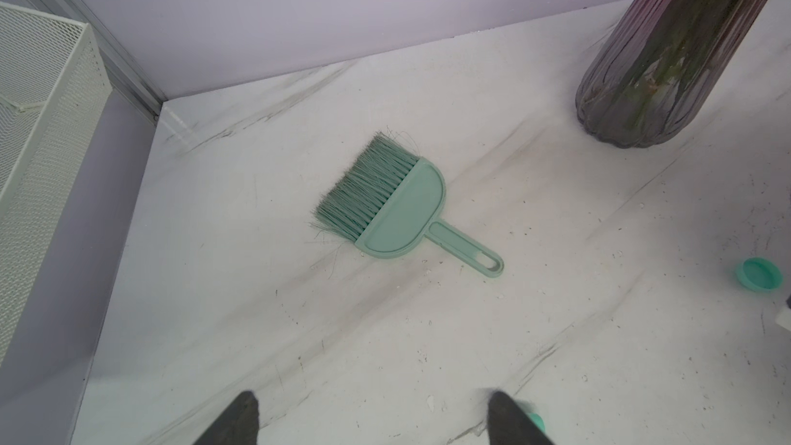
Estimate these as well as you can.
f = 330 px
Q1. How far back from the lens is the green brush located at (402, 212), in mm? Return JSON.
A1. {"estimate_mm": 345}

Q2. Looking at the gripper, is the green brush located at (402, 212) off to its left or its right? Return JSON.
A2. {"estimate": "right"}

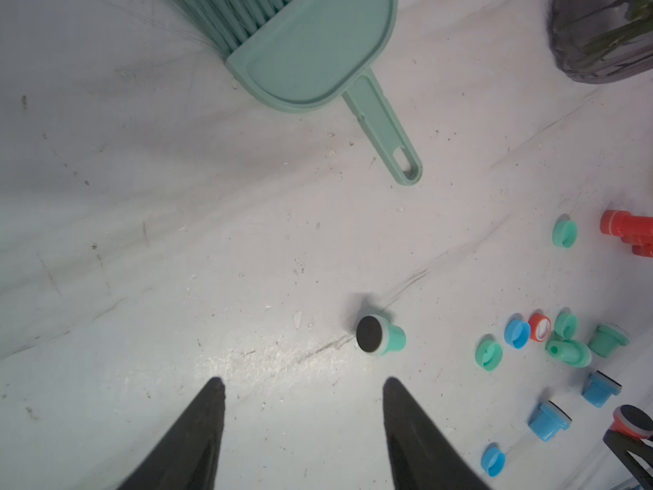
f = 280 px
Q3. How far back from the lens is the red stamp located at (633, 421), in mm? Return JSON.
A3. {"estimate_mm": 277}

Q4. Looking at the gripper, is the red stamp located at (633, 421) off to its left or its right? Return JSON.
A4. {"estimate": "right"}

